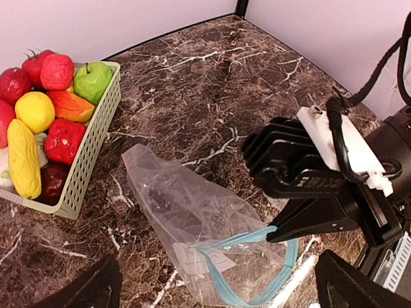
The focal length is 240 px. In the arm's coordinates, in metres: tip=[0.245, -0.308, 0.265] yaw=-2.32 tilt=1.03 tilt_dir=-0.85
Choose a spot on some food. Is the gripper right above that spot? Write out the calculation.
Food: pixel (41, 109)
Where the gripper would land: (191, 281)
Offset right in the image ~ -0.245 m
Offset up in the image ~ 0.200 m
Image right, in the arm's axes = (cos(yaw), sin(yaw)) = (cos(-2.32), sin(-2.32)) = (-0.681, -0.732)
Image up, in the arm's axes = (-sin(yaw), cos(yaw)) = (0.732, -0.681)
Move = offset right * image right + offset up * image up = -0.245 * (-0.681, -0.732) + 0.200 * (0.732, -0.681) = (0.313, 0.043) m
Target = tip + move = (0.245, -0.308) + (0.313, 0.043) = (0.558, -0.265) m
Length of the move = sqrt(0.313**2 + 0.043**2) = 0.316 m
Lined up (within 0.02 m)? 0.316 >= 0.02, so no
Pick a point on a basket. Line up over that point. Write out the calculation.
Basket: pixel (93, 157)
Where the gripper would land: (191, 281)
Offset right in the image ~ -0.174 m
Offset up in the image ~ 0.180 m
Image right, in the arm's axes = (cos(yaw), sin(yaw)) = (cos(-2.32), sin(-2.32)) = (-0.681, -0.732)
Image up, in the arm's axes = (-sin(yaw), cos(yaw)) = (0.732, -0.681)
Move = offset right * image right + offset up * image up = -0.174 * (-0.681, -0.732) + 0.180 * (0.732, -0.681) = (0.250, 0.005) m
Target = tip + move = (0.245, -0.308) + (0.250, 0.005) = (0.495, -0.303) m
Length of the move = sqrt(0.250**2 + 0.005**2) = 0.250 m
Already lined up (within 0.02 m)? 0.250 >= 0.02, so no
